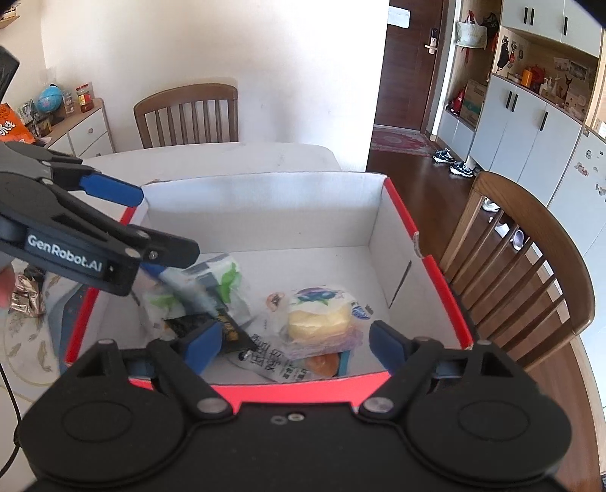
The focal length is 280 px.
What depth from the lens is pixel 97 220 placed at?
0.336 ft

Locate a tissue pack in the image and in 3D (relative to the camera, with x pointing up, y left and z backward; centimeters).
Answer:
[216, 276], at (-1.8, 7.6, -26.2)

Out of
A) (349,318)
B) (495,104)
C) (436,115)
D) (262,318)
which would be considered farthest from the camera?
(436,115)

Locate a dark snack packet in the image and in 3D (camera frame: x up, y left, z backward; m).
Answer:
(235,337), at (-0.068, 0.052, -0.231)

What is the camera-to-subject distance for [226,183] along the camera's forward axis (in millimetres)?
278

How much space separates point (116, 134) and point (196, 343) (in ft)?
4.782

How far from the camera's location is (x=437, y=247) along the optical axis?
4.940 feet

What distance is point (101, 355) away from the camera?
0.071 m

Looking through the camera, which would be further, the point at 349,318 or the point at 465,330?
the point at 349,318

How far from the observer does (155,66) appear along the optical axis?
88.5cm

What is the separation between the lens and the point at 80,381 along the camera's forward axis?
5.2cm

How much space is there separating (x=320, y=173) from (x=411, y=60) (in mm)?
2838

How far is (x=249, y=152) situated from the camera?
54.0 cm

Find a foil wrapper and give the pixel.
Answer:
(27, 295)

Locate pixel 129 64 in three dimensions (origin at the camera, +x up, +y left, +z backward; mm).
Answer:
(849, 729, -848)

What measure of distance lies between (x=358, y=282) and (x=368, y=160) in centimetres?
208.4

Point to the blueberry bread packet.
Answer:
[317, 314]

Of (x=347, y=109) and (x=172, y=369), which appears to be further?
(x=347, y=109)

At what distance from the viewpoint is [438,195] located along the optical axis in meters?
1.872

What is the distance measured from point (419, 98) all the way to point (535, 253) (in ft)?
6.476

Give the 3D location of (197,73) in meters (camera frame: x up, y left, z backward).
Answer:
(0.778, 0.417, -0.945)
